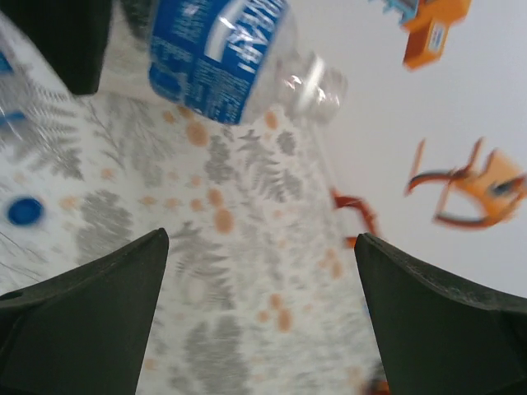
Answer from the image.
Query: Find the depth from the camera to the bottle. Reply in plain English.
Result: Roughly 12.8 centimeters.
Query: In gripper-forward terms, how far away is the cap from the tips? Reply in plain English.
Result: 12.2 centimeters from the fingertips.
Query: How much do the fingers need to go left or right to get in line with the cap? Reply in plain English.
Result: 25.0 centimeters left, roughly.
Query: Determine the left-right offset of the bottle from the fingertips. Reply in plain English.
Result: That's 1.7 centimeters left.
